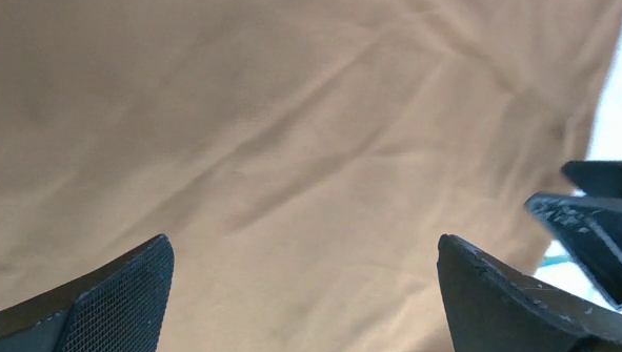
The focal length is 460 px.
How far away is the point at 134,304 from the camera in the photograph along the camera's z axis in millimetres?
112

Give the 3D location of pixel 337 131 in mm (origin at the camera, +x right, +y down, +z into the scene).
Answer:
(15, -25, 261)

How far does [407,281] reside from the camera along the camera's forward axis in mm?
331

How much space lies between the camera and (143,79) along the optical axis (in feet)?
0.659

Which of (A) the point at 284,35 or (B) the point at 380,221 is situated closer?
(A) the point at 284,35

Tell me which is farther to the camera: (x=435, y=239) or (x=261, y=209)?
(x=435, y=239)

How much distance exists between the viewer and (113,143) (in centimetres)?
20.2

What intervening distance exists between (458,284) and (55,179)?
0.168 m

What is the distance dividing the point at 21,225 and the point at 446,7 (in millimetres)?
253

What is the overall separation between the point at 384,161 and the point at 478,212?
11.0 cm

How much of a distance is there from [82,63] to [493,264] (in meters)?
0.172

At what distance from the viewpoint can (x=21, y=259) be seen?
0.196 m

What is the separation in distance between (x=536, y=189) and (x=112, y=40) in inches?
13.23

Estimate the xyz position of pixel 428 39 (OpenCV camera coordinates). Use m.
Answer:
(0.071, -0.082, 0.275)

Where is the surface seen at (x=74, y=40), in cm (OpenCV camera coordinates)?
(-9.6, -5.5, 18.3)

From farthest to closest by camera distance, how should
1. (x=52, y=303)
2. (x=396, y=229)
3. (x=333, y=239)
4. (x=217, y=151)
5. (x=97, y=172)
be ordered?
1. (x=396, y=229)
2. (x=333, y=239)
3. (x=217, y=151)
4. (x=97, y=172)
5. (x=52, y=303)

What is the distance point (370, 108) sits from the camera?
268mm

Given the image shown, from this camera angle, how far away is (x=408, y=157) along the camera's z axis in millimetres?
295

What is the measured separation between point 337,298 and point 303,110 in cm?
13.1

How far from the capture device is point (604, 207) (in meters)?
0.260

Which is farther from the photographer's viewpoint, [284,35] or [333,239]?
[333,239]

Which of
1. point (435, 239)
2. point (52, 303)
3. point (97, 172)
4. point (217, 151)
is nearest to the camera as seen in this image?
point (52, 303)

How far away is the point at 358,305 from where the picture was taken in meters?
0.312
